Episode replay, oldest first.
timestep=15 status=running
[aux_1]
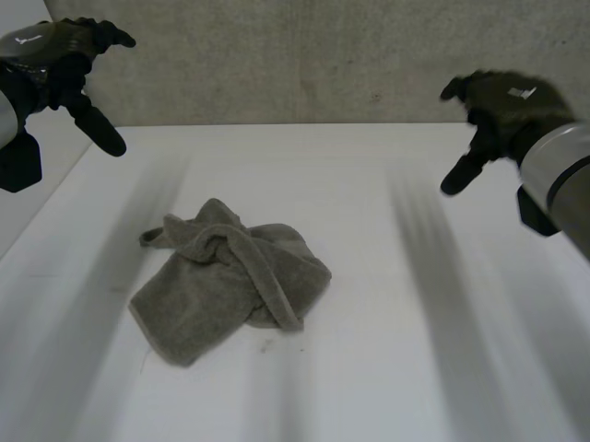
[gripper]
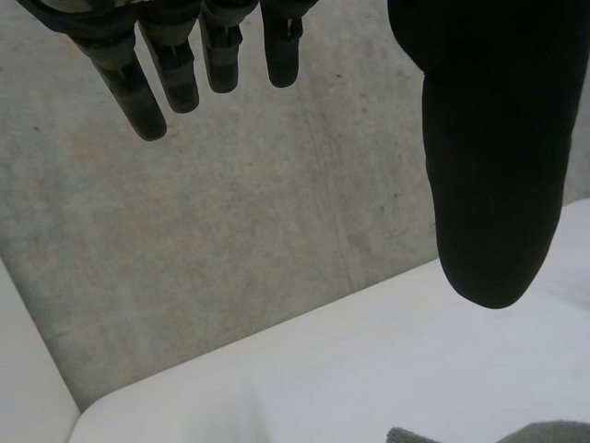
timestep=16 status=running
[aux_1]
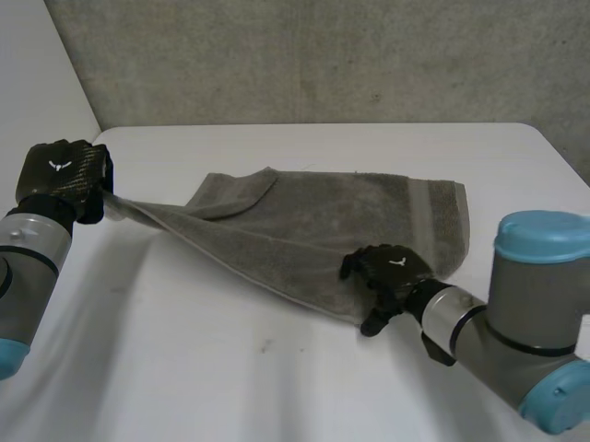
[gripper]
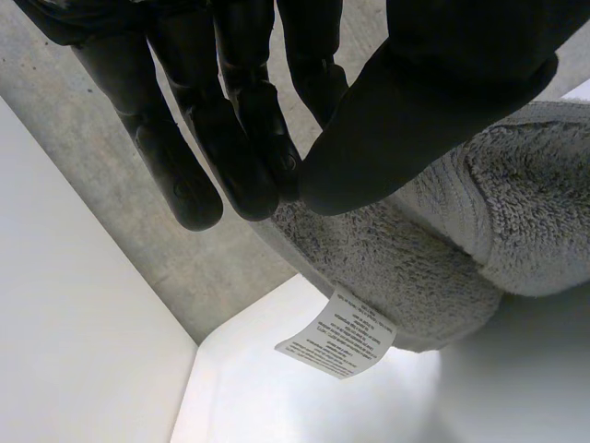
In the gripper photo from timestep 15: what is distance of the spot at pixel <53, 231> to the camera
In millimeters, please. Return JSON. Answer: {"result_mm": 595}
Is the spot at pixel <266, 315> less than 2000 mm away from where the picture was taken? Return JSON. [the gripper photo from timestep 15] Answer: {"result": true}
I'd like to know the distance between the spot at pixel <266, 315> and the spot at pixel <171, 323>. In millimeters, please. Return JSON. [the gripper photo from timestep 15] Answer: {"result_mm": 182}
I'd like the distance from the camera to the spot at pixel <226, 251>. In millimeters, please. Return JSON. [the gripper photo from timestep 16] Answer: {"result_mm": 677}
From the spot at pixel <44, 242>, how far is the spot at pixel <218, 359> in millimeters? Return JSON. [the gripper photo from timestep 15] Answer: {"result_mm": 358}
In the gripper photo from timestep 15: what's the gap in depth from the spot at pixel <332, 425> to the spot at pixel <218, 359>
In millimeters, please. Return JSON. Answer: {"result_mm": 186}
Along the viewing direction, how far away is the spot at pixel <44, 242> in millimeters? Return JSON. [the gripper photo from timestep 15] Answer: {"result_mm": 595}
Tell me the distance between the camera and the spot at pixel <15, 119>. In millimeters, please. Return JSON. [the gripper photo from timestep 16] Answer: {"result_mm": 586}
